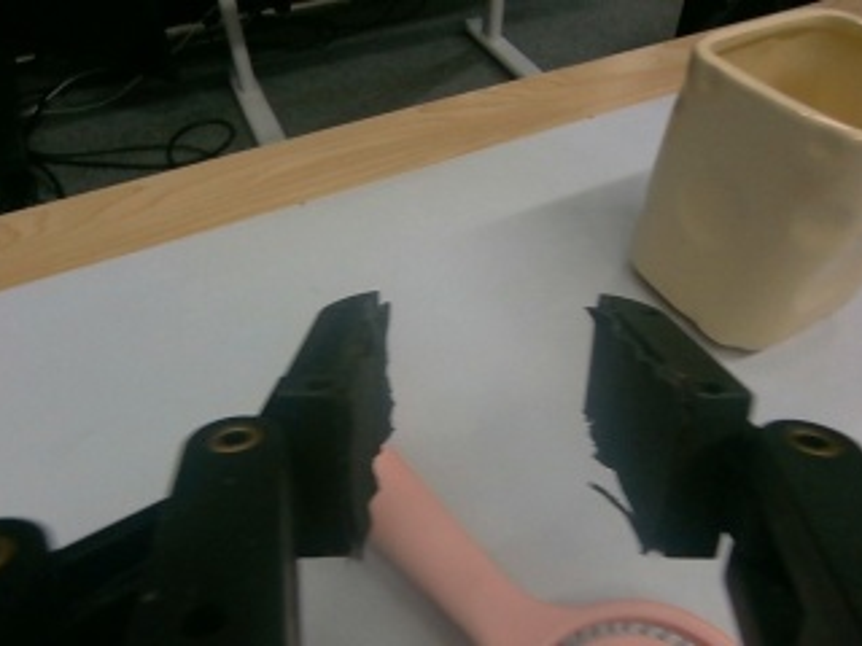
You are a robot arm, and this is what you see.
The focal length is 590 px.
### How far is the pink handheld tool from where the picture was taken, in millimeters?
~178 mm

